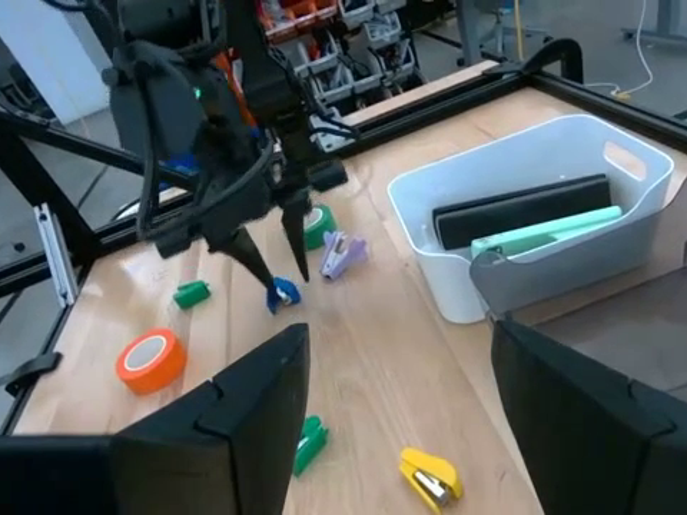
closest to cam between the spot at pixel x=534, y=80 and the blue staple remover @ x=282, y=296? the blue staple remover @ x=282, y=296
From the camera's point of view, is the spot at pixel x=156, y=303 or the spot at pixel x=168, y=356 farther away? the spot at pixel x=156, y=303
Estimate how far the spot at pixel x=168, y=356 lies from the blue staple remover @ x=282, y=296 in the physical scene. 119 mm
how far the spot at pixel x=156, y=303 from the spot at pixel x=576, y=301 452 mm
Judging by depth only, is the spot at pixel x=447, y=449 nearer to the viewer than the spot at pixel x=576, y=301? yes
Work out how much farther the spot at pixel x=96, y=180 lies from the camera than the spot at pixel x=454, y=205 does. 3271 mm
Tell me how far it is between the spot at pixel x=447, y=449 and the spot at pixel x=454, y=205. 226 mm
